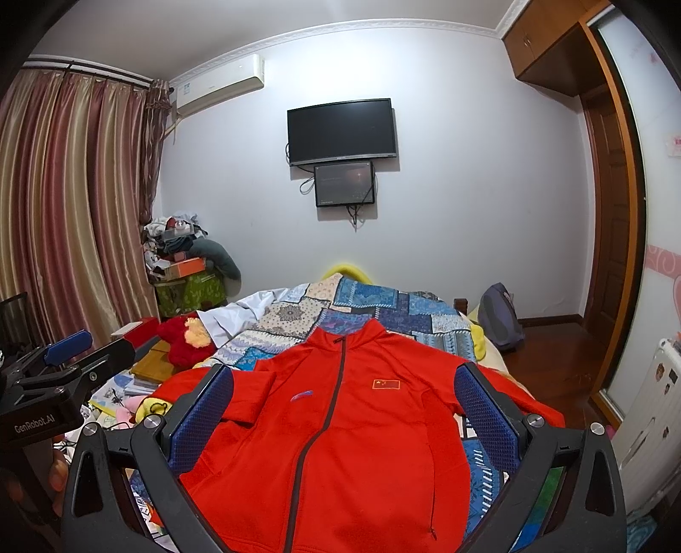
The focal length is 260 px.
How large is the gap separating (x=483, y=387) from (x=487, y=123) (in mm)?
2056

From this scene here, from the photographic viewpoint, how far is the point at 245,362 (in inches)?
28.11

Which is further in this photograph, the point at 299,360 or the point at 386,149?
the point at 386,149

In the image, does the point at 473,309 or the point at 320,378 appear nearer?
the point at 320,378

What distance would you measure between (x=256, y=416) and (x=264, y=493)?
31.4 centimetres

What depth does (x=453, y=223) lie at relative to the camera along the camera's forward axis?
5.543ft

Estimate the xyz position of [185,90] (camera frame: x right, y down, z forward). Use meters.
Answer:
(-1.400, -1.726, 1.490)

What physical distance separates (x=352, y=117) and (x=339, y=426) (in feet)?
5.861

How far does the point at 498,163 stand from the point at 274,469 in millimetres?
2052

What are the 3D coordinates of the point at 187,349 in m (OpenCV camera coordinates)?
(-0.531, 0.213, 0.756)

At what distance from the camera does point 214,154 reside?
5.863 ft

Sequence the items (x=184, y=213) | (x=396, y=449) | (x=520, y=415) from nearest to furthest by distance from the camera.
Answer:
(x=520, y=415), (x=396, y=449), (x=184, y=213)

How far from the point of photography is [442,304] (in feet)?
3.399

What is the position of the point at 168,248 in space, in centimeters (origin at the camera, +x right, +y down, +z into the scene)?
(-132.4, -28.9, 163.5)

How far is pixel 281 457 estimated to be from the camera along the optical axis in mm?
308

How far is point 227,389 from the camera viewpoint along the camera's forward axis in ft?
0.333

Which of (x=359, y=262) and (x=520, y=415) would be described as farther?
(x=359, y=262)

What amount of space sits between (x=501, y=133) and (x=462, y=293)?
1267 millimetres

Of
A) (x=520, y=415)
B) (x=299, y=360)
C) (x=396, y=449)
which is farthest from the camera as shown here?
(x=299, y=360)

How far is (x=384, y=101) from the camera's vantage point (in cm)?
145.5

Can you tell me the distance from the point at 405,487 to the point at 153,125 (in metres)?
2.807

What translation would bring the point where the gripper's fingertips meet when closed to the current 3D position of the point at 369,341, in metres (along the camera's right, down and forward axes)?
(0.067, 0.114, 0.577)

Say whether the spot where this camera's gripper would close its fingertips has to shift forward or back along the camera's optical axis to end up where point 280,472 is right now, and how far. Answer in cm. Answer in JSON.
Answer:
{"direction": "forward", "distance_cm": 14.9}

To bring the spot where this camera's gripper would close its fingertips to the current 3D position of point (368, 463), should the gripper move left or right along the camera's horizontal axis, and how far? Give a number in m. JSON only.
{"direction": "right", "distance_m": 0.031}

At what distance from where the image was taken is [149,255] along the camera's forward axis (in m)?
1.709

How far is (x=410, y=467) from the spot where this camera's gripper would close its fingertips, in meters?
0.271

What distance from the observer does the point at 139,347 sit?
1007 millimetres
